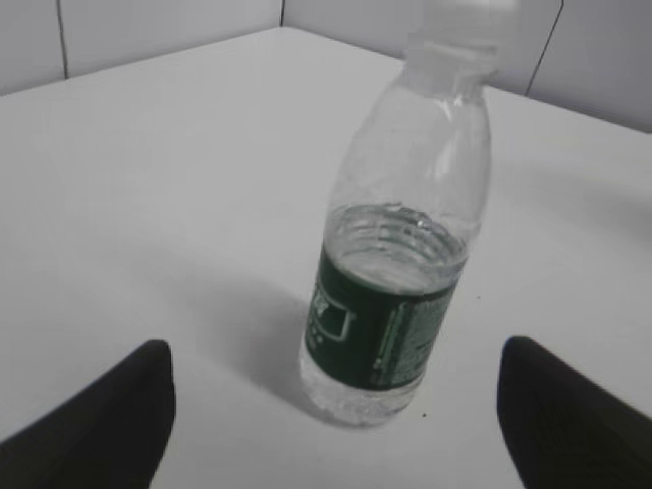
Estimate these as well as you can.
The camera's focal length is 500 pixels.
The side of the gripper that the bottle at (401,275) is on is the right.
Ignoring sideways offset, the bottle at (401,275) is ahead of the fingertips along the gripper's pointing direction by 0.054 m.
